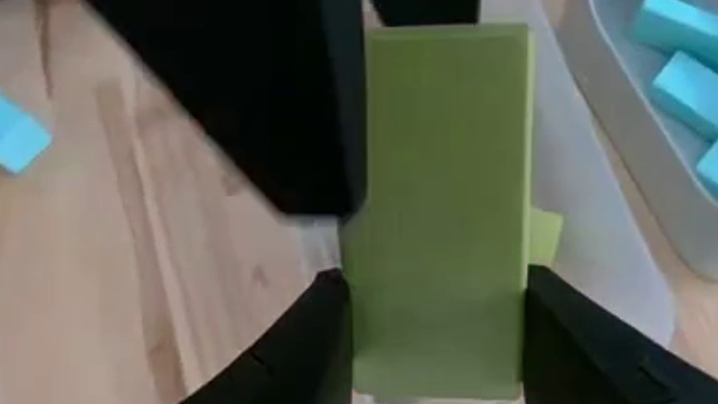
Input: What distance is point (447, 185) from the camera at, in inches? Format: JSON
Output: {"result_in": 3.7}
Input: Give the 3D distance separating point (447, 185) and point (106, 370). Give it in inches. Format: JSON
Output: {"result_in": 11.2}
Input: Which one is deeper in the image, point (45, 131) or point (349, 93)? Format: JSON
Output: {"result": "point (45, 131)"}
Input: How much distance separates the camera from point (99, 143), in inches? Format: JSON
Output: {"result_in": 14.6}
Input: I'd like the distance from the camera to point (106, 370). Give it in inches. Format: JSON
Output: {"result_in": 12.7}
